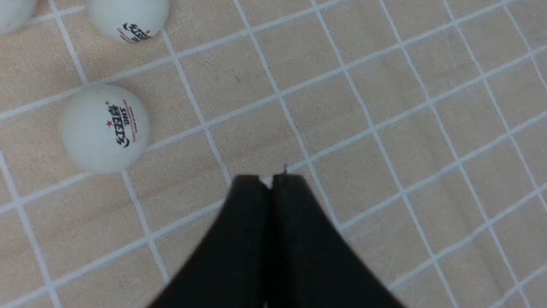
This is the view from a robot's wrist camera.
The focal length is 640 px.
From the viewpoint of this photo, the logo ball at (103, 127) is 27.4cm away.
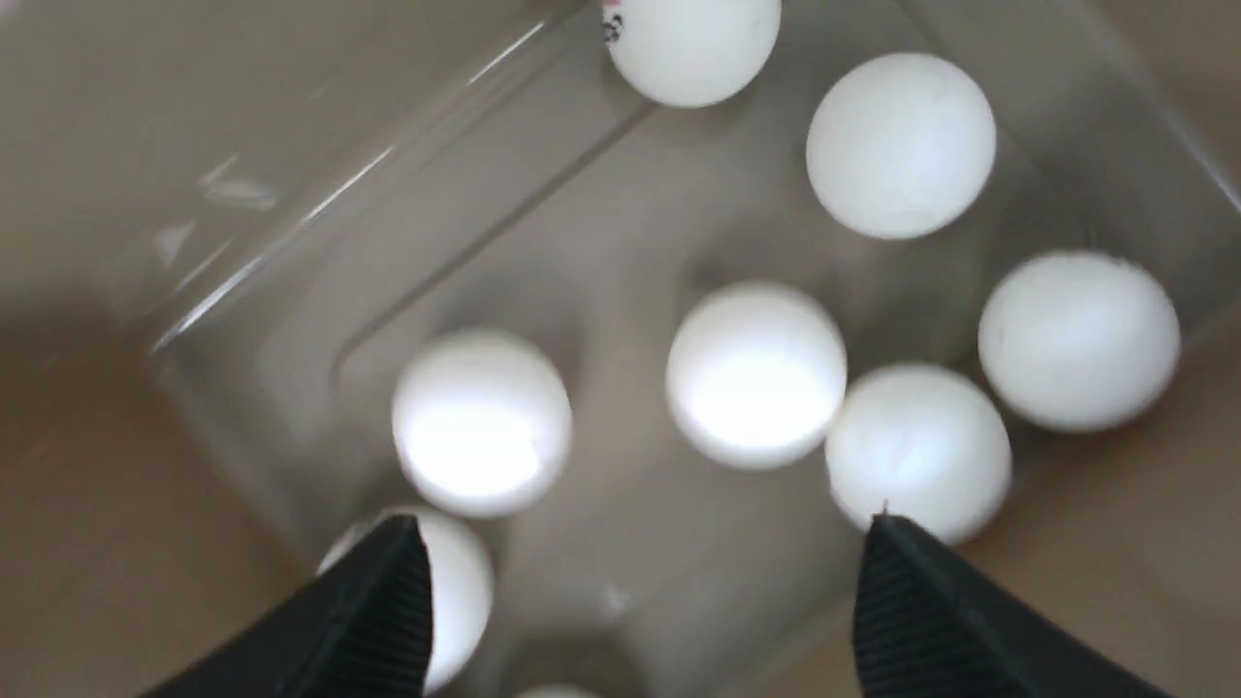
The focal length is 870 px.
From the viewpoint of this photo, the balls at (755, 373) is 18.8cm away.
